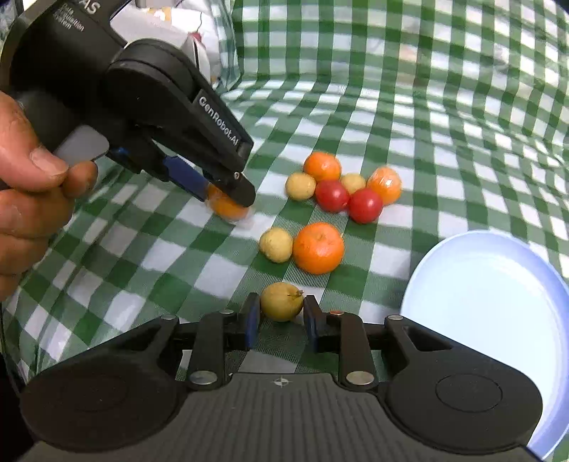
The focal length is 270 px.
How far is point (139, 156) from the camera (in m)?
0.17
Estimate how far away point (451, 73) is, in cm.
33.8
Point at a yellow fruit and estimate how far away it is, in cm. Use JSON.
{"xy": [276, 245], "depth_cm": 20.0}
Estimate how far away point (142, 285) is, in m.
0.20
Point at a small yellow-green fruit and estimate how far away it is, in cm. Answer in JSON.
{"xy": [281, 301], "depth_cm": 14.0}
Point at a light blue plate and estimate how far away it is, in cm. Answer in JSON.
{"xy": [498, 305], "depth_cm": 15.9}
